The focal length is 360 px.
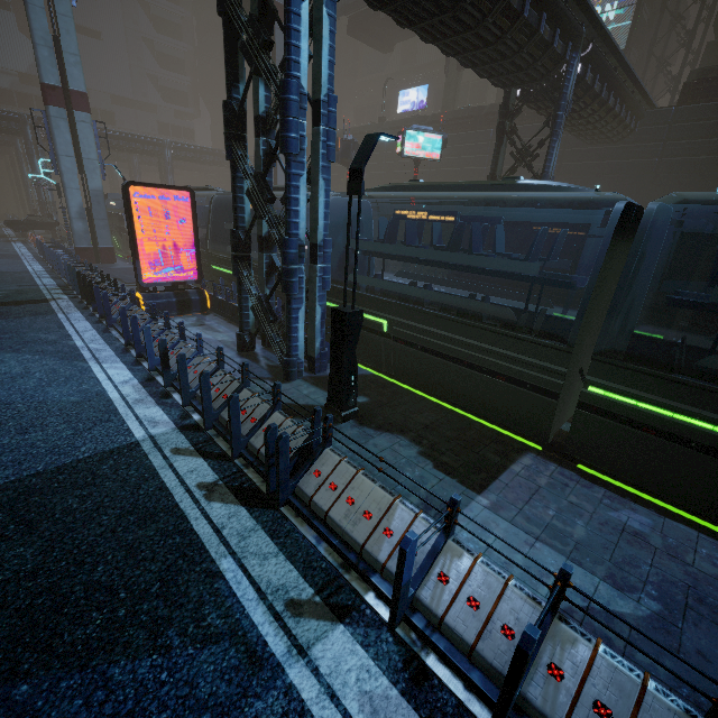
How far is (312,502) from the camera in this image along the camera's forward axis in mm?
5285

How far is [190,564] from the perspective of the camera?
4.54 metres

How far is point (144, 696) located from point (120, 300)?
41.0 ft

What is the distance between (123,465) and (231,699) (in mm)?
4257

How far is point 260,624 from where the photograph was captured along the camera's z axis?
394 centimetres

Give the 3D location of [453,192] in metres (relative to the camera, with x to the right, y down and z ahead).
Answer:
(2.36, -4.15, 8.94)

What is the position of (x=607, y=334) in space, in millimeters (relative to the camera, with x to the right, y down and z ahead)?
(4375, -425, 6320)

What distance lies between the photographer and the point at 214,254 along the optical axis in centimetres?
1695

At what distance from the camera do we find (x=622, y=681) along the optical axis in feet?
10.1

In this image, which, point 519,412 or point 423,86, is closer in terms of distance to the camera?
point 519,412

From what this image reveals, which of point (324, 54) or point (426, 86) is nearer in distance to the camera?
point (324, 54)

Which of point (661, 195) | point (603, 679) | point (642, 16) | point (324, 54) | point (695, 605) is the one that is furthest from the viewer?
point (642, 16)

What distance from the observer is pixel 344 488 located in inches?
204

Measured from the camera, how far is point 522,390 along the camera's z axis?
25.2ft

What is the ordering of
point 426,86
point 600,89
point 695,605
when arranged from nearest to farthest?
1. point 695,605
2. point 600,89
3. point 426,86

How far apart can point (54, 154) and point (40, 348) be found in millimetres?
18942

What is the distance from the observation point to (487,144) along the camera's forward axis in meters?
30.5

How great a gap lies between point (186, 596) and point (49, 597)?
150cm

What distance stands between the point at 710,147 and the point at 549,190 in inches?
937

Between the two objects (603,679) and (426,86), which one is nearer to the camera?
(603,679)

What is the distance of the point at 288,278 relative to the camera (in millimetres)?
8570

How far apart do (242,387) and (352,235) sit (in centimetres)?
603

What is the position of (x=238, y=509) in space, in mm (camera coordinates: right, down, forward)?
(-1823, 2281, 5426)
